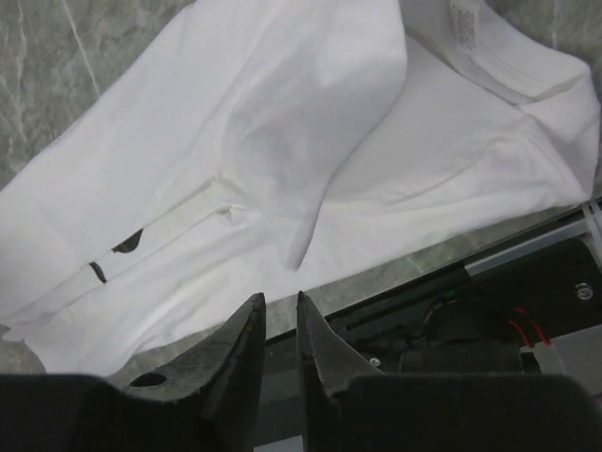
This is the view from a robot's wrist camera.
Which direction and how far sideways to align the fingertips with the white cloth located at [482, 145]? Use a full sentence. The side-to-side move that centers the gripper on the white cloth located at [482, 145] is 13.4cm right.
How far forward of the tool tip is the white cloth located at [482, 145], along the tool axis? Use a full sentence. The approach-axis offset between the TCP and the white cloth located at [482, 145] is 16.0cm.
